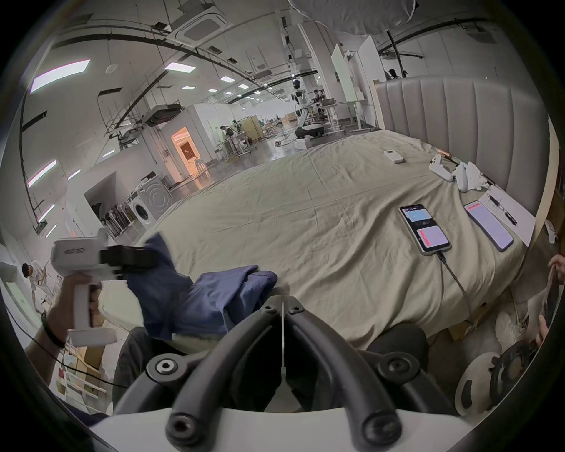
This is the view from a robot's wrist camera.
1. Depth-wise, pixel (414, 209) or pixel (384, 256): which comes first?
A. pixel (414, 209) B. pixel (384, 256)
B.
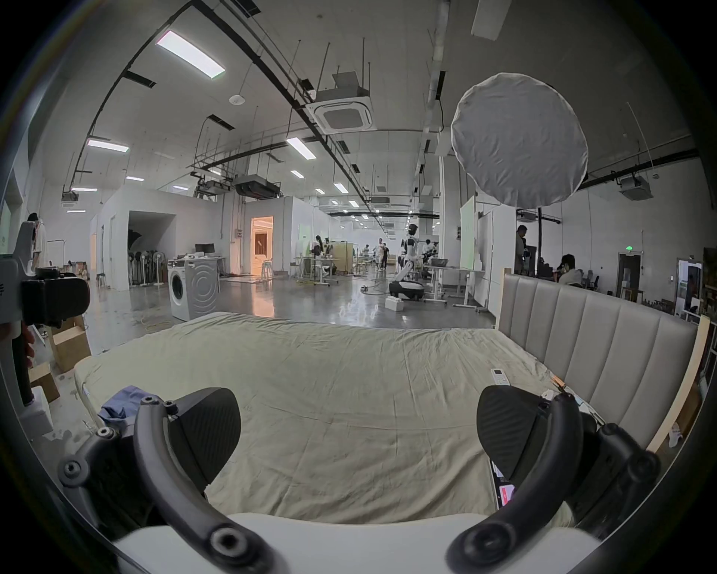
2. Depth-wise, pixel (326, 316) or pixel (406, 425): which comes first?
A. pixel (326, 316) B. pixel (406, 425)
B.
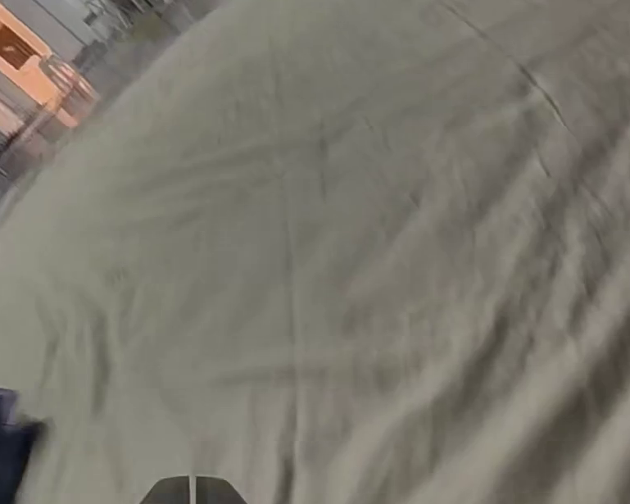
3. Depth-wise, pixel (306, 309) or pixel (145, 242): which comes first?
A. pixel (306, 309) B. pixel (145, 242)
A.
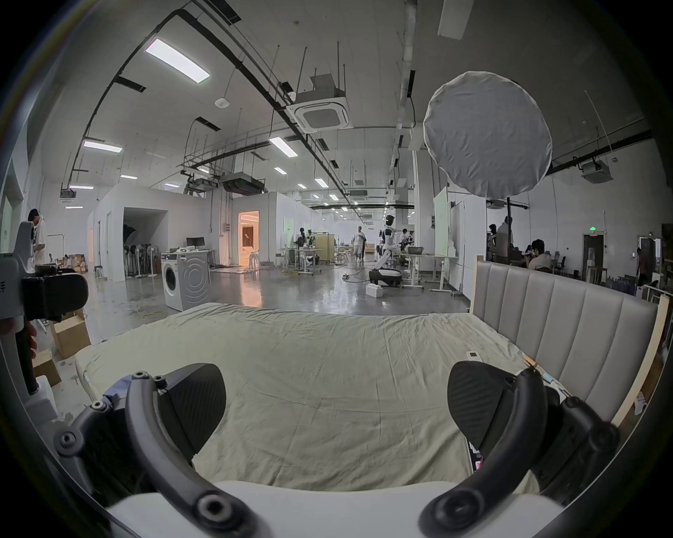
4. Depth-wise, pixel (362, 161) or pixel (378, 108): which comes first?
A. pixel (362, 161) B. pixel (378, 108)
B.
